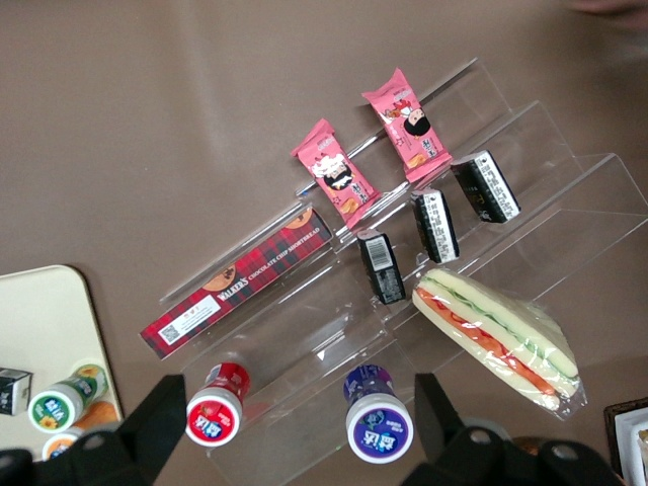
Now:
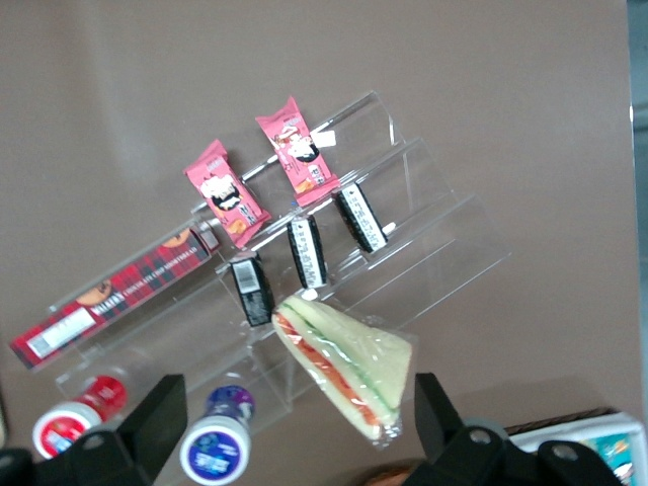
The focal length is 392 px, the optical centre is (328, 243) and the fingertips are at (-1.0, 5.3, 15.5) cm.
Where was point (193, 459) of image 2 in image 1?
[362, 437]
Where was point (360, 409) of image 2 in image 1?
[531, 379]
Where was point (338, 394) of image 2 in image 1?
[501, 365]
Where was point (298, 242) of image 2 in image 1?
[430, 215]
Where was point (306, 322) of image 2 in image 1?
[455, 294]
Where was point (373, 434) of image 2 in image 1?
[550, 404]
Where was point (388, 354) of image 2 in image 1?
[544, 324]
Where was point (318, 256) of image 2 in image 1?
[450, 229]
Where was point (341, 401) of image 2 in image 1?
[506, 372]
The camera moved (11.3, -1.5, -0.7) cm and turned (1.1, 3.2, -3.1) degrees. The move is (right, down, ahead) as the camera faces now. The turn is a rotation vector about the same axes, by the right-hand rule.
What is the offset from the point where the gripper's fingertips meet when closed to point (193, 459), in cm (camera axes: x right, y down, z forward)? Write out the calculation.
Match in image 1: (362, 437)
Lens distortion: small
Without the rotation = (362, 437) rotated by (-1.1, -3.2, 3.1) degrees = (329, 447)
Disparity in x = 329 − 193 = 136 px
Pixels from centre = 329 − 328 = 1 px
Depth = (focal length × move right − pixels from centre × move ahead) / disparity = (392 × 11.3 − 1 × (-0.7)) / 136 = (4429.6 − (-0.7)) / 136 = 4430.3 / 136 = 32.6 cm
Right of the camera ≈ -11.3 cm
Down from the camera ≈ 18.2 cm
From the fingertips = (right, down, depth) − fingertips = (-11.3, 18.2, 32.6) − (-1.0, 5.3, 15.5) = (-10.3, 12.9, 17.1) cm
Between the fingers? no
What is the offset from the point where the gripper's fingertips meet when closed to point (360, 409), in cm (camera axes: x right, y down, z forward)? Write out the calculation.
Match in image 1: (531, 379)
Lens distortion: small
Without the rotation = (531, 379) rotated by (-1.1, -3.2, 3.1) degrees = (498, 394)
Disparity in x = 498 − 360 = 138 px
Pixels from centre = 498 − 328 = 170 px
Depth = (focal length × move right − pixels from centre × move ahead) / disparity = (392 × 11.3 − 170 × (-0.7)) / 138 = (4429.6 − (-119)) / 138 = 4548.6 / 138 = 33.0 cm
Right of the camera ≈ 2.8 cm
Down from the camera ≈ 14.1 cm
From the fingertips = (right, down, depth) − fingertips = (2.8, 14.1, 33.0) − (-1.0, 5.3, 15.5) = (3.8, 8.8, 17.5) cm
Between the fingers? no
